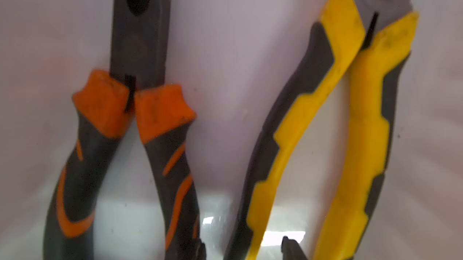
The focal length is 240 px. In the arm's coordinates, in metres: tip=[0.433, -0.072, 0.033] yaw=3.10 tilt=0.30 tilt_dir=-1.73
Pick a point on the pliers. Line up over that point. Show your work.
Pliers: at (362, 33)
Where the gripper would land: (251, 247)
Offset right in the image ≈ 0.037 m
Offset up in the image ≈ 0.076 m
Image right, in the arm's axes = (cos(yaw), sin(yaw)) = (cos(3.10), sin(3.10)) = (-0.999, 0.042)
Image up, in the arm's axes = (-sin(yaw), cos(yaw)) = (-0.042, -0.999)
Move = offset right × image right + offset up × image up = 0.037 × (-0.999, 0.042) + 0.076 × (-0.042, -0.999) = (-0.040, -0.074) m
New position = tip + move = (0.433, -0.072) + (-0.040, -0.074) = (0.393, -0.146) m
Length of the move = √((-0.040)² + (-0.074)²) = 0.084 m
Lined up already (within 0.02 m)? 0.084 ≥ 0.02, so no
